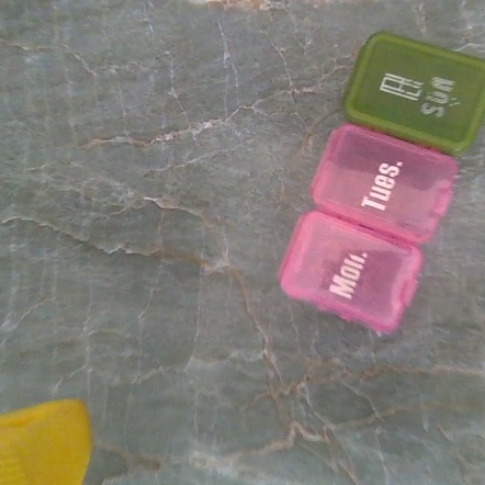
Suppose the green box near (425, 93) and a cup placed at the exact middle of the image trade positions. Which way does the green box near (425, 93) travel, right or left?
(1) left
(2) right
1

Does the translucent pink box near (359, 274) fall inside the right half of the frame?
(1) yes
(2) no
1

